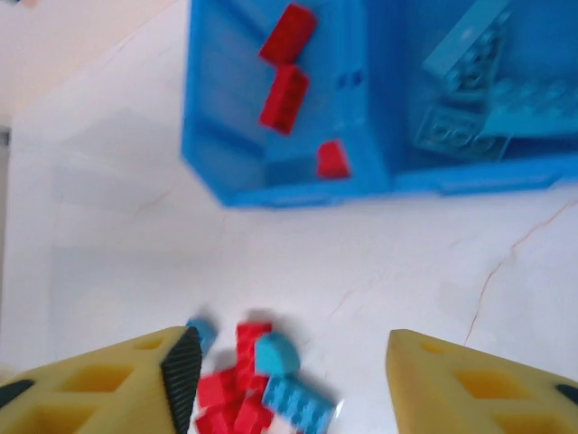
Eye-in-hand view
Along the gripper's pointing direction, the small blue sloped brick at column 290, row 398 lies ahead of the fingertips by 14 centimetres.
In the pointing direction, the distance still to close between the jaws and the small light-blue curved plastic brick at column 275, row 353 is 16 centimetres.
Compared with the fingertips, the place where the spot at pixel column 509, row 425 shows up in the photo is lower.
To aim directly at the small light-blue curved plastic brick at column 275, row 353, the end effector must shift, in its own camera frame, down.
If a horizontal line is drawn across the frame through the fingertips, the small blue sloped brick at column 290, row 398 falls below it.
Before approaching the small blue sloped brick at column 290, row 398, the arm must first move 0 centimetres left and 22 centimetres down.
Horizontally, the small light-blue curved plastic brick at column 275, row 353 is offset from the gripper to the left.
